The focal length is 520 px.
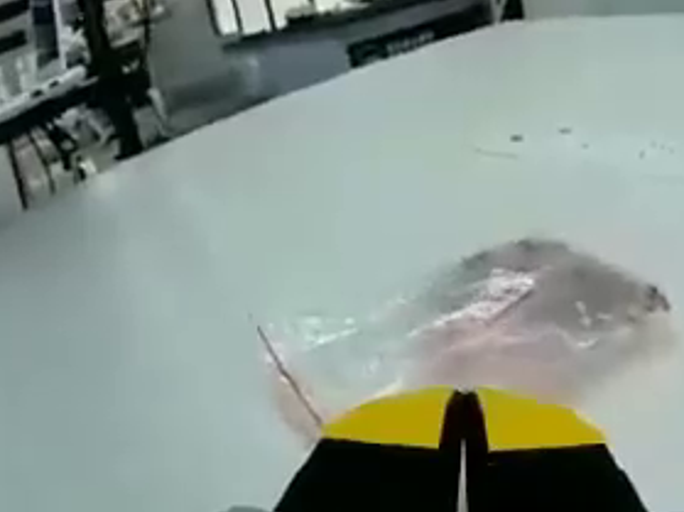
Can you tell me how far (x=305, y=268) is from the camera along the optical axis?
279mm

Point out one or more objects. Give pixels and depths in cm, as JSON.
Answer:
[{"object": "bag", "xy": [481, 314], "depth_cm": 19.2}]

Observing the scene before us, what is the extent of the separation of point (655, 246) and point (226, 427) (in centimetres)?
19.5

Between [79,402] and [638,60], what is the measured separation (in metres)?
0.600

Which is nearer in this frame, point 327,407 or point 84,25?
point 327,407

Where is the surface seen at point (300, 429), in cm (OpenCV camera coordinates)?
(-1.6, 6.2, 17.7)

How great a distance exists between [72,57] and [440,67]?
497mm

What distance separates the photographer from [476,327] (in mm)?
187

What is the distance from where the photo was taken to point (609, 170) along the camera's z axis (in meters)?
0.276

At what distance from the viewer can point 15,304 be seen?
33.2 cm

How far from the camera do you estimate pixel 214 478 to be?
0.165 metres

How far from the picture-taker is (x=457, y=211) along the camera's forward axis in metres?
0.288

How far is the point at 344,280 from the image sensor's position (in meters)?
0.258

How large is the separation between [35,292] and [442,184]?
31.0 cm

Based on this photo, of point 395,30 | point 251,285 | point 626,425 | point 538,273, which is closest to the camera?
point 626,425

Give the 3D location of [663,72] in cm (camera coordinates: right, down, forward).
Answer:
(31.9, -17.7, 42.2)

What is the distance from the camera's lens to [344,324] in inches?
8.55

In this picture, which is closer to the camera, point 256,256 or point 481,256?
point 481,256
